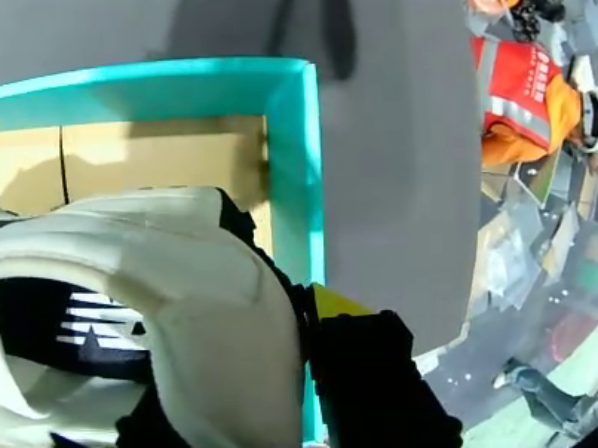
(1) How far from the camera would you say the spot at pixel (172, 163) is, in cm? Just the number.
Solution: 27
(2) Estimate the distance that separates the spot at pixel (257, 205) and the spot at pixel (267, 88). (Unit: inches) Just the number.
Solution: 5
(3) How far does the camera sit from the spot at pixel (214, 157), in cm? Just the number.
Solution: 28
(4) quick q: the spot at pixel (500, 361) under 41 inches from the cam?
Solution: no
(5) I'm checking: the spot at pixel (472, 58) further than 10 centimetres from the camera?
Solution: yes
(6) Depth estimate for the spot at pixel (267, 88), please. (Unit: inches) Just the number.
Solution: 8
